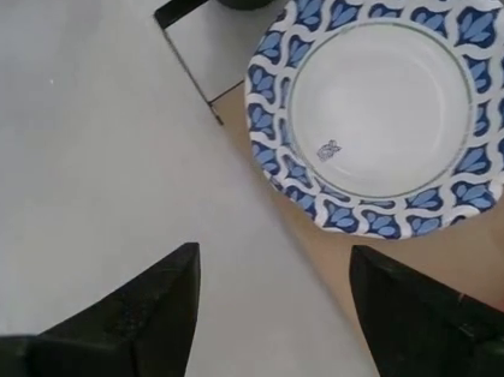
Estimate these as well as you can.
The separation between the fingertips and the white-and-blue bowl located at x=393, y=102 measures 23.0cm.
